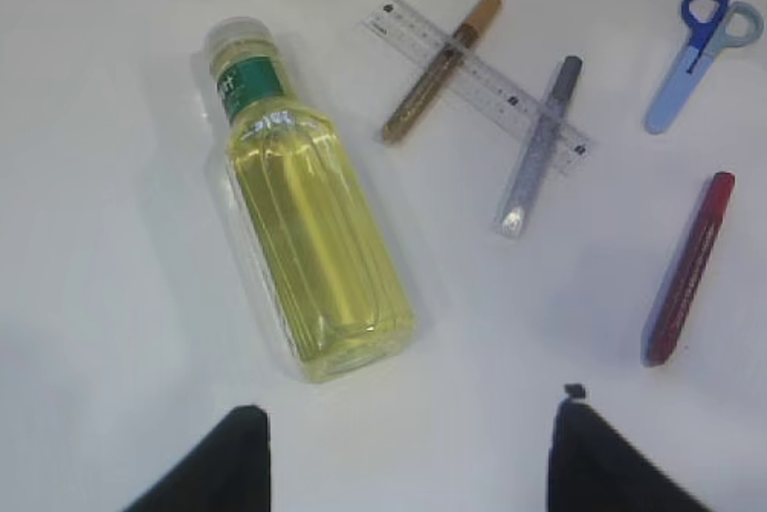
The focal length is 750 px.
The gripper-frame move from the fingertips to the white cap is 3.6 inches to the left, 1.6 inches up and 13.1 inches forward.
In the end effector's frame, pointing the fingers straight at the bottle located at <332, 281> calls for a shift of 1.4 inches to the left and 2.6 inches down.
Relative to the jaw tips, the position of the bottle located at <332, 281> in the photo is higher.
